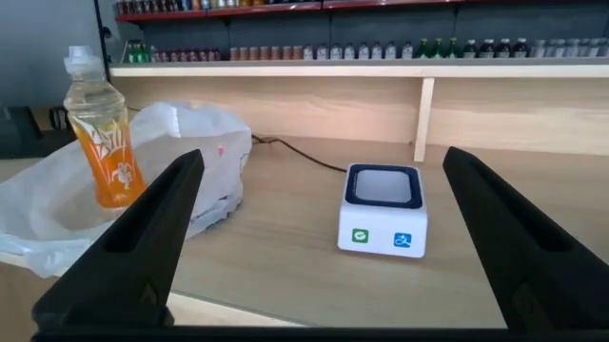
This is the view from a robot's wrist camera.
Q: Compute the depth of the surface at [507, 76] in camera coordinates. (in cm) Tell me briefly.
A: Looking through the camera, the surface at [507, 76] is about 49.7 cm away.
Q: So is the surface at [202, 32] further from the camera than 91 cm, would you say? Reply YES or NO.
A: YES
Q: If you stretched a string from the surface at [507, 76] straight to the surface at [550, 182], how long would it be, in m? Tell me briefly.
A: The straight-line distance between the surface at [507, 76] and the surface at [550, 182] is 0.180 m.
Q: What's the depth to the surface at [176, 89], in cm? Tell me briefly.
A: The surface at [176, 89] has a depth from the camera of 76.2 cm.
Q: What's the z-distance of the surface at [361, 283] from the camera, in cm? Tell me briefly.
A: The surface at [361, 283] lies at roughly 29.5 cm from the camera.
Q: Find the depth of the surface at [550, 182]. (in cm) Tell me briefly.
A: The surface at [550, 182] sits 45.6 cm from the camera.
